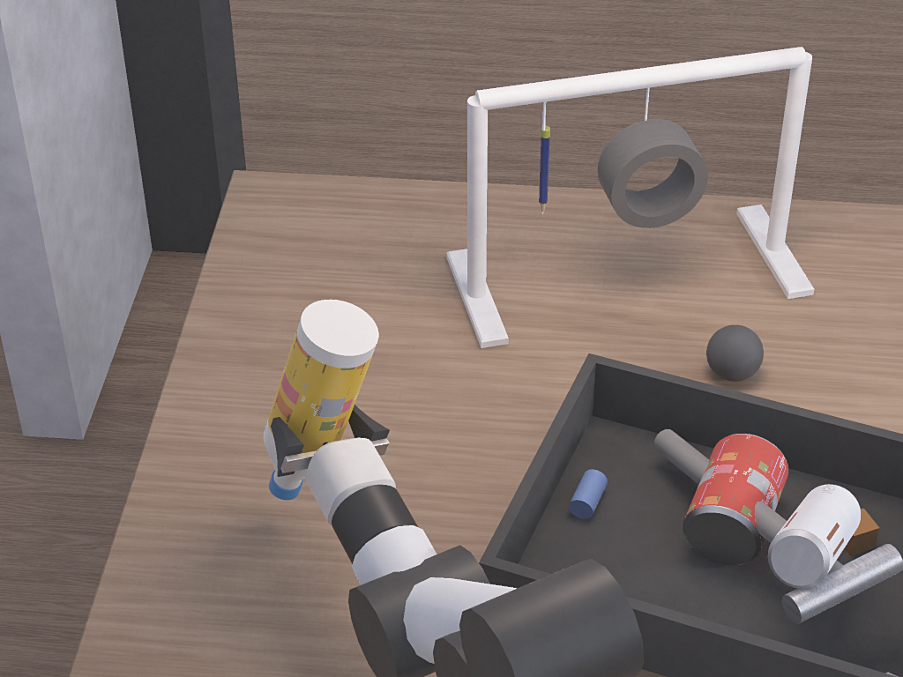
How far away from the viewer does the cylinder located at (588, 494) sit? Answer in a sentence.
The camera's distance to the cylinder located at (588, 494) comes out to 1.68 metres.
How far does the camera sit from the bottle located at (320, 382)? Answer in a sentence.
The estimated depth of the bottle located at (320, 382) from the camera is 1.52 metres.
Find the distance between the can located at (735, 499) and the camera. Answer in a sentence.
Seen from the camera, the can located at (735, 499) lies at a depth of 1.60 metres.
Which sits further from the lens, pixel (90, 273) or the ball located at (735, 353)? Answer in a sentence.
Between the ball located at (735, 353) and pixel (90, 273), the one lying at greater depth is pixel (90, 273).
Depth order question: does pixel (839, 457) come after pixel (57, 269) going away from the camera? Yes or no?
no
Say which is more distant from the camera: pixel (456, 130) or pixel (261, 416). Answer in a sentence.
Of pixel (456, 130) and pixel (261, 416), the more distant from the viewpoint is pixel (456, 130).
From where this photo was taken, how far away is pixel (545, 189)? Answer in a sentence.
From where the picture was taken, pixel (545, 189) is about 1.86 metres away.
